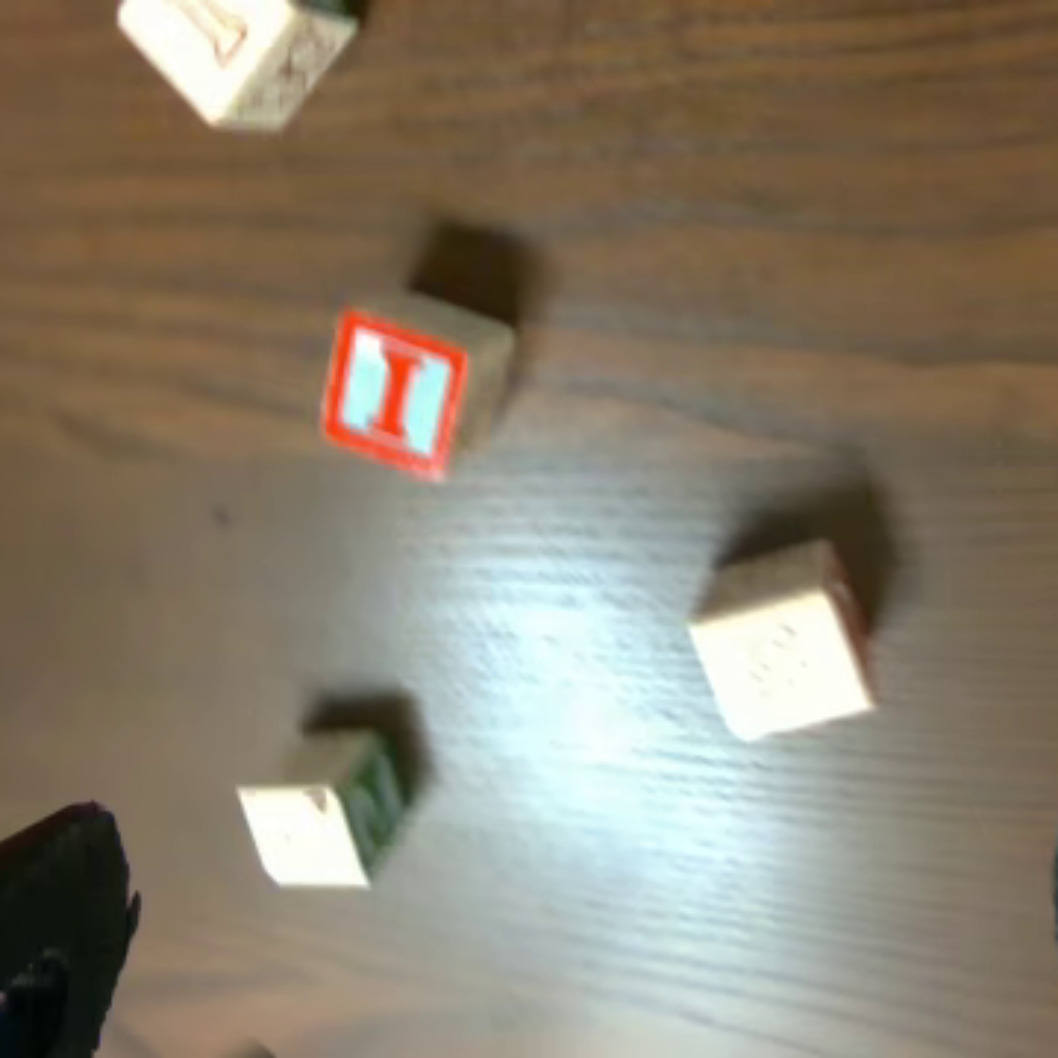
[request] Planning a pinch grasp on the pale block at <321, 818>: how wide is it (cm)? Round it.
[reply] ~4 centimetres
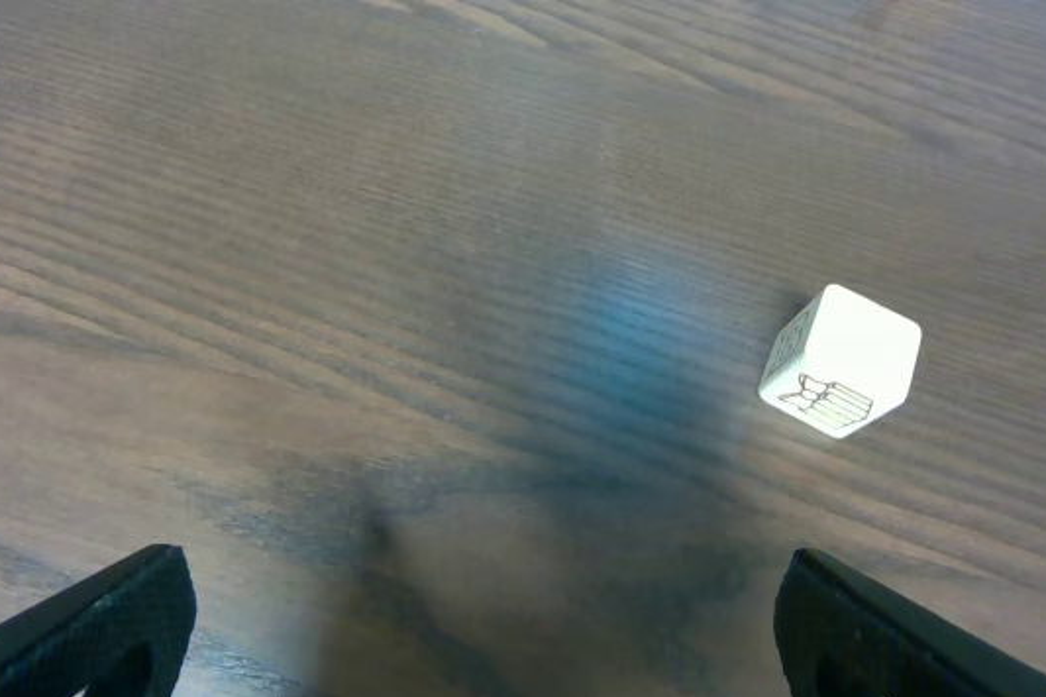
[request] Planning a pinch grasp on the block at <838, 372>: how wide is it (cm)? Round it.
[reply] ~4 centimetres
